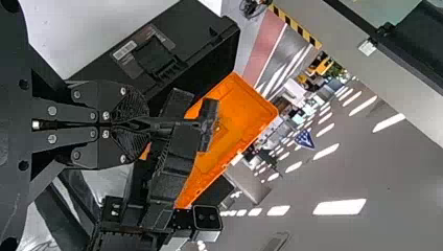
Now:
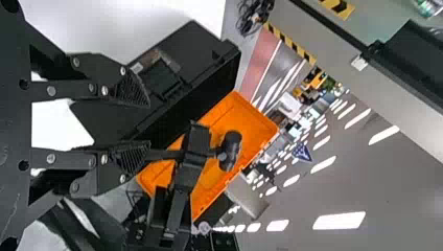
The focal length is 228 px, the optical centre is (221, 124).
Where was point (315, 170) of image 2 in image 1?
[317, 157]
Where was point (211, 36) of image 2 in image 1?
[209, 11]
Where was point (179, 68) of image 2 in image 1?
[173, 46]
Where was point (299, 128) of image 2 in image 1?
[303, 115]
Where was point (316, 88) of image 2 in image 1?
[321, 74]
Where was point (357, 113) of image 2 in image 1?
[363, 100]
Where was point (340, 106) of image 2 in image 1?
[345, 93]
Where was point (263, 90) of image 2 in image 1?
[267, 76]
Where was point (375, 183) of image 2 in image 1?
[377, 170]
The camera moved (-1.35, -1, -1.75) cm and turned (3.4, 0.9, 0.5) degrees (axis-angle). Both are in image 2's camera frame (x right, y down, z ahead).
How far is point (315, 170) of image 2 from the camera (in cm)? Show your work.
Same point in image 1: (317, 157)
Lens distortion: small
With the camera's turn undone = (317, 157) rotated by (-3.4, -0.9, -0.5) degrees = (314, 170)
Shift in x = 314 - 315 = -1 px, too small to triangulate
Depth by eye ≈ 568.6 cm
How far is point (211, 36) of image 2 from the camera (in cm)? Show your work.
Same point in image 1: (209, 11)
Lens distortion: small
With the camera's turn undone = (209, 11) rotated by (-3.4, -0.9, -0.5) degrees = (205, 27)
Shift in y = 27 - 36 = -9 px, too small to triangulate
Depth by eye ≈ 50.3 cm
